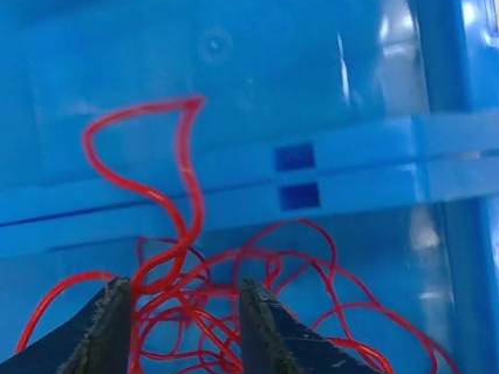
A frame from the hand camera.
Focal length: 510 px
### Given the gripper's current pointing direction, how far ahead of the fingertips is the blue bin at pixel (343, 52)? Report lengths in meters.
0.130

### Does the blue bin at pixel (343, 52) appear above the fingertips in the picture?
yes

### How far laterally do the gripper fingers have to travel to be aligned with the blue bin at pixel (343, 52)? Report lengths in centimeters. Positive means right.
7.3

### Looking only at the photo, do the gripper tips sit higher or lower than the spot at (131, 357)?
higher

